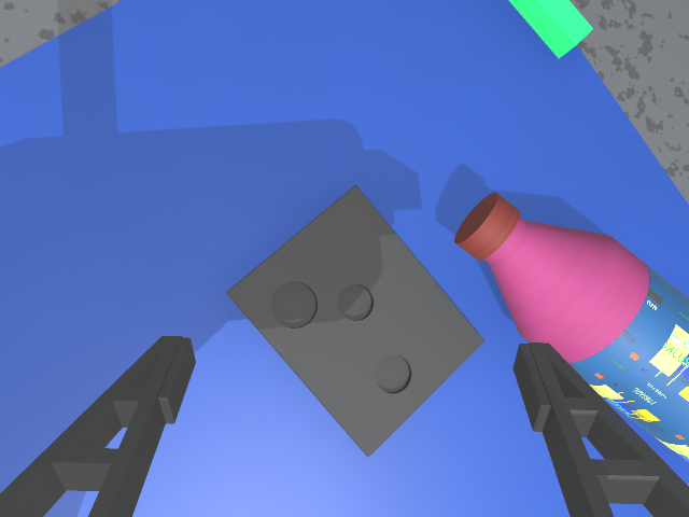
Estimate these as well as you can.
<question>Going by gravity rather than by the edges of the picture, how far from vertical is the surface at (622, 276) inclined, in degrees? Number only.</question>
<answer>77</answer>
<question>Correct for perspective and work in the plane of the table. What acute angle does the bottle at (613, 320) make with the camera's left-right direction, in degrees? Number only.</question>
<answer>35</answer>
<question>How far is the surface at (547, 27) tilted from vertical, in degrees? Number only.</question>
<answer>0</answer>
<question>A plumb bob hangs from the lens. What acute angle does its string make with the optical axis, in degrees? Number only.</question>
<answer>14</answer>
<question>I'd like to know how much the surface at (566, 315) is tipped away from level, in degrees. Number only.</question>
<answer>48</answer>
